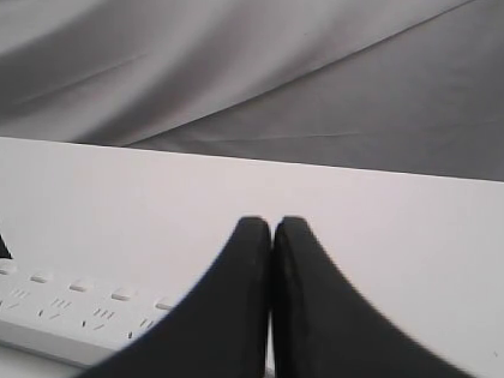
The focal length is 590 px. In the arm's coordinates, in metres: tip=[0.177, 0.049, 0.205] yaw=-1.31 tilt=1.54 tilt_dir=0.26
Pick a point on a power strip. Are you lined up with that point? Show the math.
Power strip: pixel (25, 311)
Spot straight below the gripper: below the image
Gap right in the image ≈ -0.202 m
Gap up in the image ≈ 0.278 m
Image right, in the arm's axes = (cos(yaw), sin(yaw)) = (cos(-1.31), sin(-1.31)) = (0.258, -0.966)
Image up, in the arm's axes = (-sin(yaw), cos(yaw)) = (0.966, 0.258)
Move = gap right × image right + gap up × image up = -0.202 × (0.258, -0.966) + 0.278 × (0.966, 0.258) = (0.216, 0.267) m
Target = tip + move = (0.177, 0.049) + (0.216, 0.267) = (0.393, 0.316) m
Length of the move = √(0.216² + 0.267²) = 0.343 m
Lined up (within 0.02 m)? 0.343 ≥ 0.02, so no
